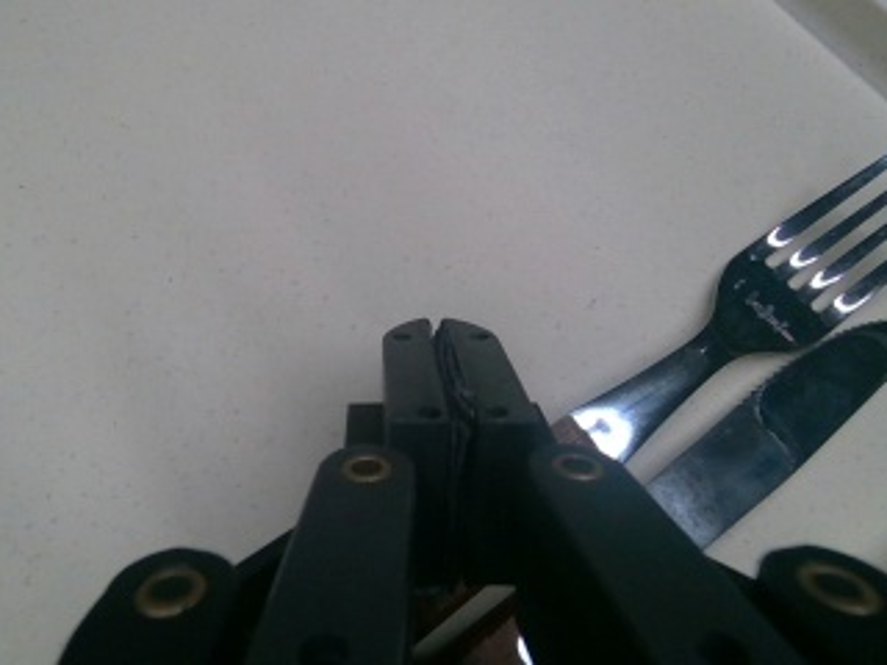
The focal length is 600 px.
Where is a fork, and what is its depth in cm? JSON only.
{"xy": [771, 320], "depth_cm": 12.4}
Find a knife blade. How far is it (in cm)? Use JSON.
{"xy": [774, 430], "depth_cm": 11.3}
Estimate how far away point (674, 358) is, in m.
0.12
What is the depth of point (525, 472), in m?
0.07
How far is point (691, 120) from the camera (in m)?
0.15
